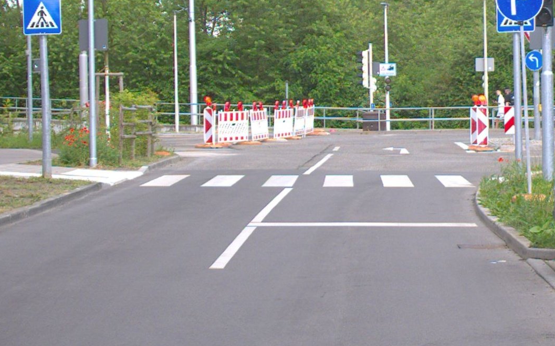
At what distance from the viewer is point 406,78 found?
2846 inches

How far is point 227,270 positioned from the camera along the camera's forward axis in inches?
621

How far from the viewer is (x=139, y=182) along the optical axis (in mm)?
31409

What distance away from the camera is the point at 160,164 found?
120ft

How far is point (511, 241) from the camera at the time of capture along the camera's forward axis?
19.0 m

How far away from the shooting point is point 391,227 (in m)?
20.9

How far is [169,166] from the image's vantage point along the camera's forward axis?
1445 inches

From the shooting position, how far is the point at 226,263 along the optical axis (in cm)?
1634
